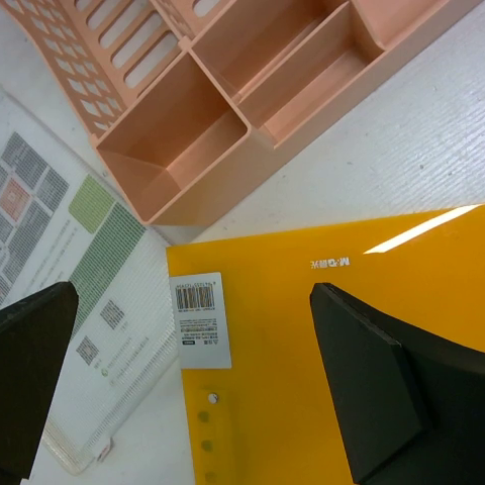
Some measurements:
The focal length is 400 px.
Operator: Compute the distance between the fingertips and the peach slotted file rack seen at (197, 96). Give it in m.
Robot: 0.157 metres
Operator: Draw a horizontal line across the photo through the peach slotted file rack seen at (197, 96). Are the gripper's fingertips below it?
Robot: yes
